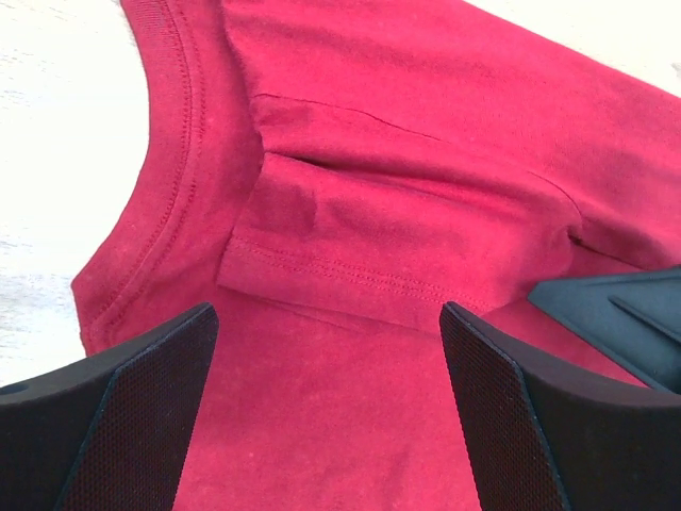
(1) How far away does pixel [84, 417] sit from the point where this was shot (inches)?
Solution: Depth: 2.9in.
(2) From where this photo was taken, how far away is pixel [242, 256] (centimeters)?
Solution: It's roughly 20.7cm from the lens.
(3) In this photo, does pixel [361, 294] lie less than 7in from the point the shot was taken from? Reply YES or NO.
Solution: NO
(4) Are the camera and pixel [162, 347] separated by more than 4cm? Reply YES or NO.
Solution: YES
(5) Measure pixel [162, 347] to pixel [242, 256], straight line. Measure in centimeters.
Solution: Just about 10.5cm.
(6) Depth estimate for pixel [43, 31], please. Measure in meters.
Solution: About 0.181m from the camera.
